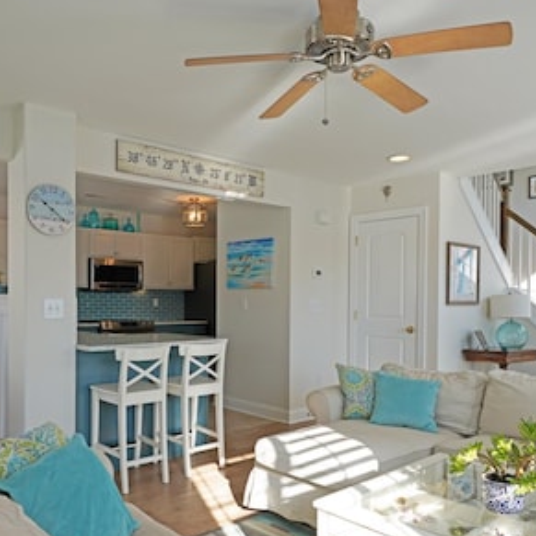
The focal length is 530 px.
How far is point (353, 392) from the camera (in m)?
3.441
